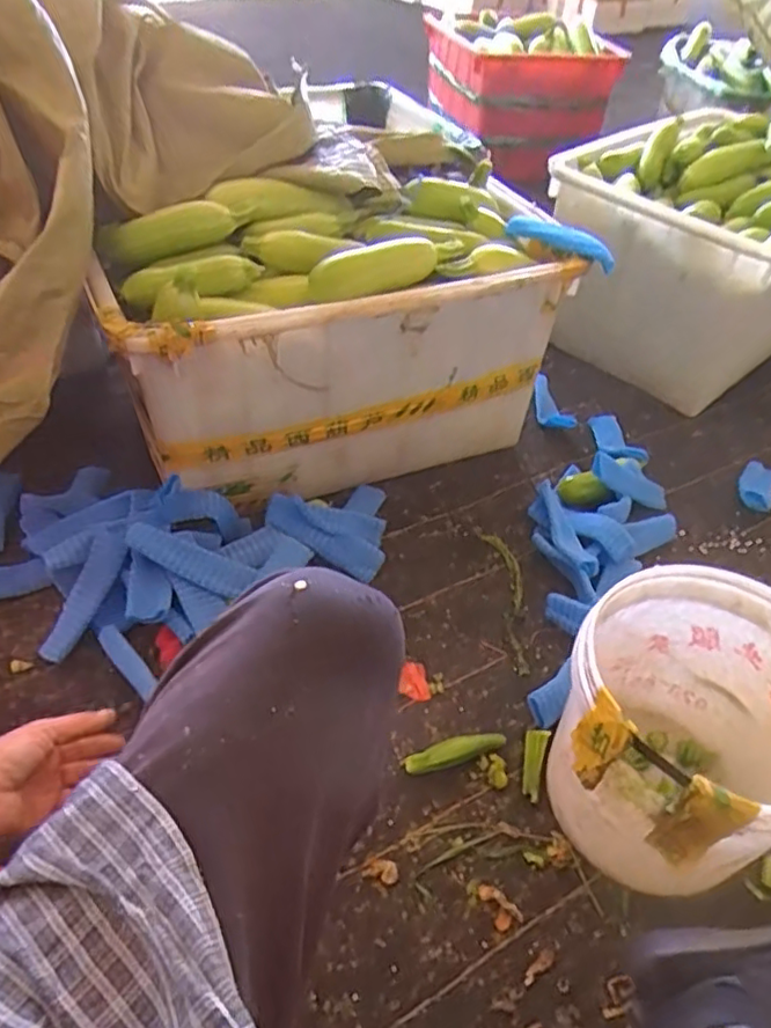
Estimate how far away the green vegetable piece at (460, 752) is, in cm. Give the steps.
Edge pixels: (403, 769), (503, 735)
Physical span ≈ 12.4 cm
Span in pixels = √((503 - 403)² + (769 - 735)²) = 106 px
Focal length ≈ 690 px
Distance = focal length · physical span / span in pixels = 690 · 12.4 / 106 = 80.7 cm
